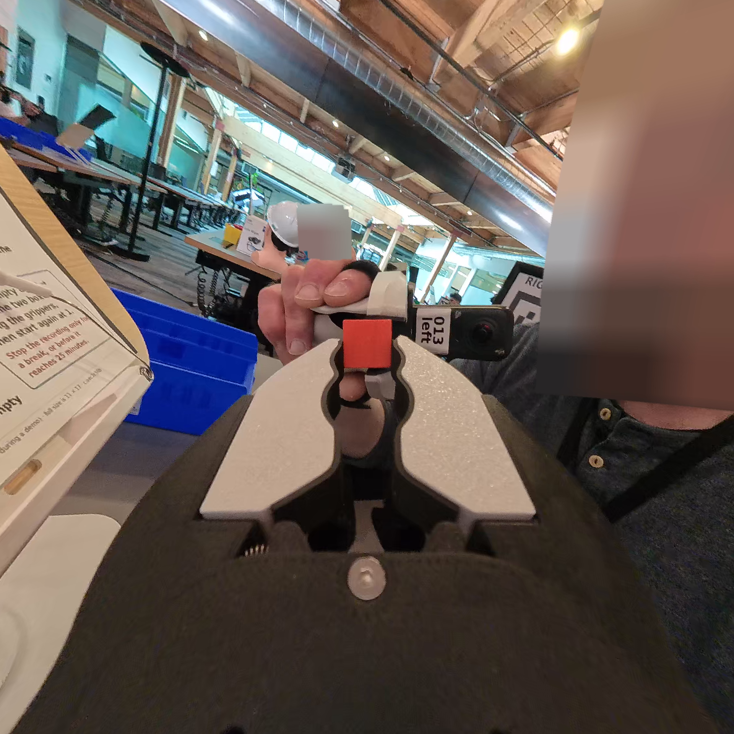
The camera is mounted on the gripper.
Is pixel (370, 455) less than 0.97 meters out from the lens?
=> yes
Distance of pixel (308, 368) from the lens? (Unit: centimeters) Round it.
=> 10 centimeters
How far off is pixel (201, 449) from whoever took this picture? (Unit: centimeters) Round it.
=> 8 centimeters
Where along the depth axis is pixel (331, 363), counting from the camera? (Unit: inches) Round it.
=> 4 inches
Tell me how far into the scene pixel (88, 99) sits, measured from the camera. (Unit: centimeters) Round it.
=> 495 centimeters
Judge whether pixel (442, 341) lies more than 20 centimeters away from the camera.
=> yes
